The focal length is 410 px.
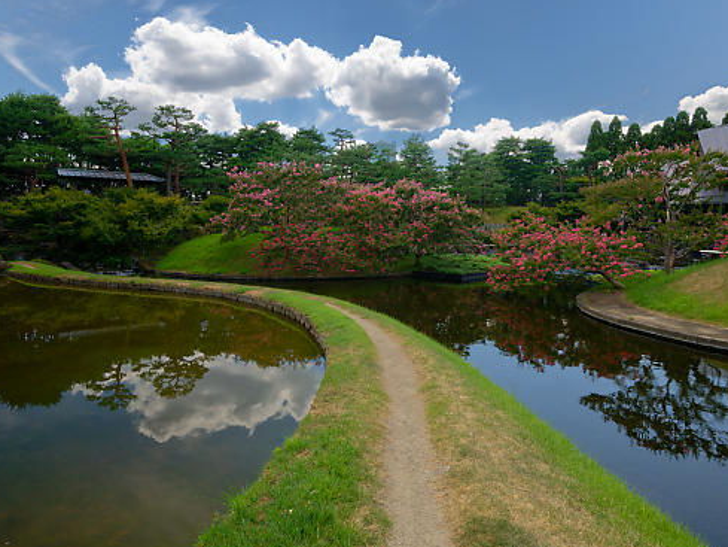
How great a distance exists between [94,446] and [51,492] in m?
1.24

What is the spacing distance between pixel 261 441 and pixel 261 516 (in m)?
2.70

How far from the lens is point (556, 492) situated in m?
5.24

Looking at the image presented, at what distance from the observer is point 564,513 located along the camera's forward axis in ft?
15.8

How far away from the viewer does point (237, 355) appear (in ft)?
39.2

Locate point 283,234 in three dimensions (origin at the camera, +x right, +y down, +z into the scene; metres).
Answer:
(-4.97, -2.64, 25.55)

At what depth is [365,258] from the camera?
26517 mm

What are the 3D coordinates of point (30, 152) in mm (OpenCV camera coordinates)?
(-29203, -10856, 35244)

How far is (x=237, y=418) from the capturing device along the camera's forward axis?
8.21 meters

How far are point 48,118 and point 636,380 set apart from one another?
49673 millimetres

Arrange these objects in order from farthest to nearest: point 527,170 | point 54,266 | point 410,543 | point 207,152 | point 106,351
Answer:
point 527,170
point 207,152
point 54,266
point 106,351
point 410,543

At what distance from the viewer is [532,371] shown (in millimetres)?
11259

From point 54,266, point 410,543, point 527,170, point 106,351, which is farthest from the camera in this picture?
point 527,170

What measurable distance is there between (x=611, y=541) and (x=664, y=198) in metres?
18.4

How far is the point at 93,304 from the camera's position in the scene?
17.8 meters

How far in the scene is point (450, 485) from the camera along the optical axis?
5.39 m

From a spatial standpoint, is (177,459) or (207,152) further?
(207,152)

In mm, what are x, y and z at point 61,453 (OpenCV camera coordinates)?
(-4688, 2714, 6808)

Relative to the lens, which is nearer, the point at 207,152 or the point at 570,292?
the point at 570,292

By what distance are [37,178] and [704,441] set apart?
50.0 m

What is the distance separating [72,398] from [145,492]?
14.2 ft

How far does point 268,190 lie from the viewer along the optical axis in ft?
82.4

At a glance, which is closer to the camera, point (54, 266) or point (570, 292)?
point (570, 292)
